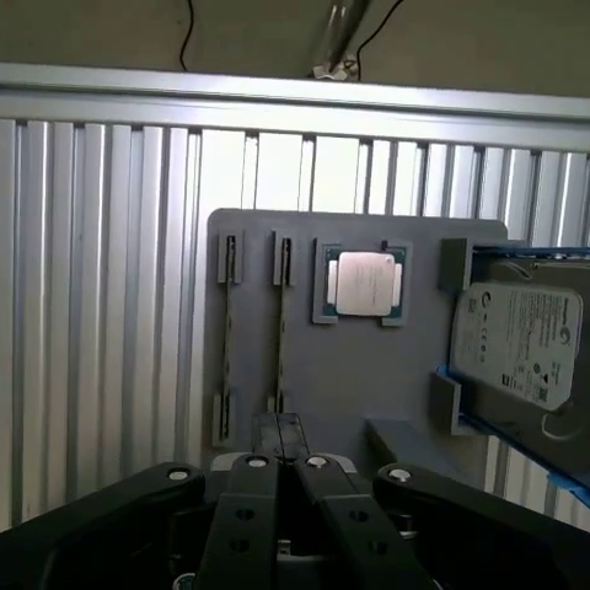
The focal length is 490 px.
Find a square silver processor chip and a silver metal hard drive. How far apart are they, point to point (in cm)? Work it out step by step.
Square silver processor chip: pixel (363, 282), depth ~ 32.2 cm
Silver metal hard drive: pixel (536, 352), depth ~ 24.3 cm
Difference in the image plane ~ 7.8 cm
Depth difference = 32.2 - 24.3 = 7.9 cm
Distance = sqrt(difference in the image plane**2 + depth difference**2) = sqrt(7.8**2 + 7.9**2) = 11.1 cm
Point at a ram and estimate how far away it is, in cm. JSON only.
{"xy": [282, 326], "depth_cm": 33.2}
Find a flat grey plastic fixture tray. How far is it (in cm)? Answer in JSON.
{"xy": [363, 382], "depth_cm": 34.2}
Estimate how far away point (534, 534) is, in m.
0.08
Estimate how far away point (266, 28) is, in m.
1.17
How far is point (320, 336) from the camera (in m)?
0.34
